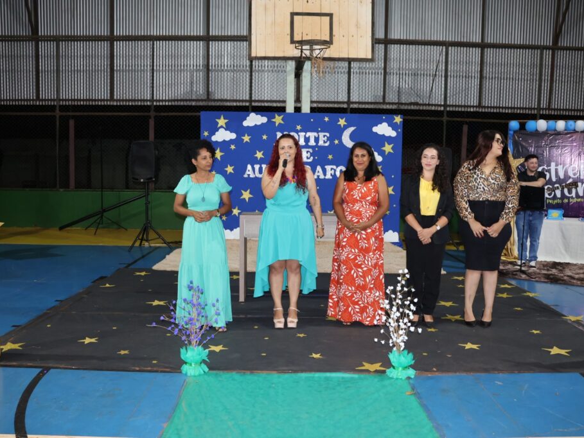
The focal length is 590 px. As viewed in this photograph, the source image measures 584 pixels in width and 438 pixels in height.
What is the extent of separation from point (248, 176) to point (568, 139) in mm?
4736

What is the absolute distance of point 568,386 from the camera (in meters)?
3.48

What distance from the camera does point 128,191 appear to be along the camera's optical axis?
38.8 ft

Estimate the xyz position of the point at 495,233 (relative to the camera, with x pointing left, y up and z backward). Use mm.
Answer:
(-1569, -112, -4517)

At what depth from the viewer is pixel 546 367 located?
381 centimetres

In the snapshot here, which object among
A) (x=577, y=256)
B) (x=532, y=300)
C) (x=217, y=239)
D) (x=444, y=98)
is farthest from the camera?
(x=444, y=98)

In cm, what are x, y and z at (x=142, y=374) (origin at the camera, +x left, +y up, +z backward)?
(92, -96, -363)

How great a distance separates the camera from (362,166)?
4534 mm

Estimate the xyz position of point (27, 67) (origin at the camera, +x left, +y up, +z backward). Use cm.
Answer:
(509, 293, -1136)

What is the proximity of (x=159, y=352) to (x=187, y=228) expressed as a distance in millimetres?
930

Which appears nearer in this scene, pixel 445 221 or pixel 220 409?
pixel 220 409

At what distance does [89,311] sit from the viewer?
203 inches

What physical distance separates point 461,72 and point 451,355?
8295 millimetres

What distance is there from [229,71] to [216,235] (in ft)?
24.1

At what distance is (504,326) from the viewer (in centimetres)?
479

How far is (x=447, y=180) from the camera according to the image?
15.1ft

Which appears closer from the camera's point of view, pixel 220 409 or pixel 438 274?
pixel 220 409

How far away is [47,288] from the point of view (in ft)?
20.2

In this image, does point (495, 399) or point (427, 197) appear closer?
point (495, 399)

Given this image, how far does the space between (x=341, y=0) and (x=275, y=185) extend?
4342mm

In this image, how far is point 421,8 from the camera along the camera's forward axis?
11126 mm

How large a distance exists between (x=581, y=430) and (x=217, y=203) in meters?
2.80

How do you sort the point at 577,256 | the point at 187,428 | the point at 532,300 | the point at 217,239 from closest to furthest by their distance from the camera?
the point at 187,428
the point at 217,239
the point at 532,300
the point at 577,256
